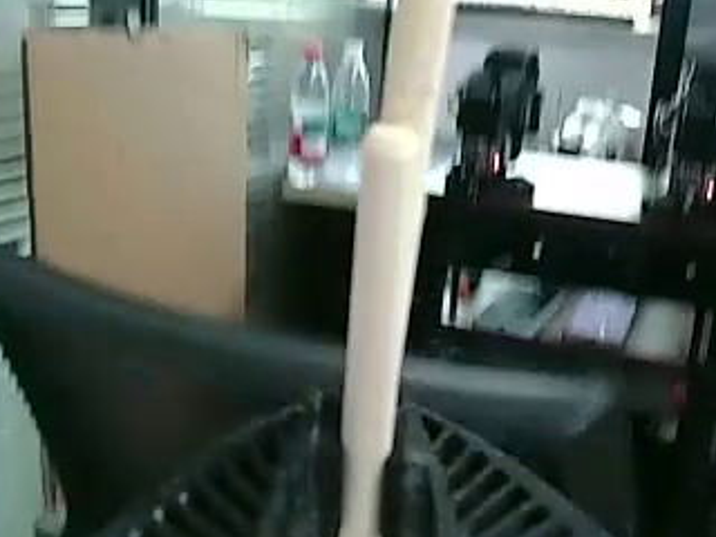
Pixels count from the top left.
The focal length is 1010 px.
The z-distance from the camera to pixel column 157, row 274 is 102.3 centimetres.
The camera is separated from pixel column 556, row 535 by 10.1 centimetres.
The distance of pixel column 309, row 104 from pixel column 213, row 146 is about 88.0 centimetres.
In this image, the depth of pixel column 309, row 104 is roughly 196.5 centimetres.
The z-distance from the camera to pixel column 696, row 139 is 145.3 centimetres.
